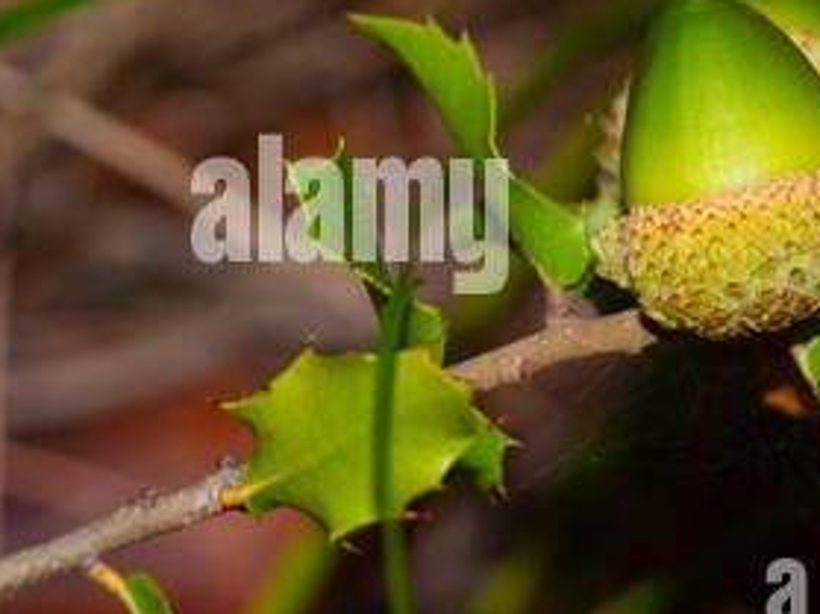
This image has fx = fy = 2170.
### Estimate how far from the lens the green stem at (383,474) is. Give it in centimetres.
14.8 centimetres

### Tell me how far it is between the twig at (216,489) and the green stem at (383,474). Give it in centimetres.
1.4 centimetres

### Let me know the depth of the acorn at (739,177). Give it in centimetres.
14.5 centimetres

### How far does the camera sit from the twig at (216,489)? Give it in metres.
0.155 metres

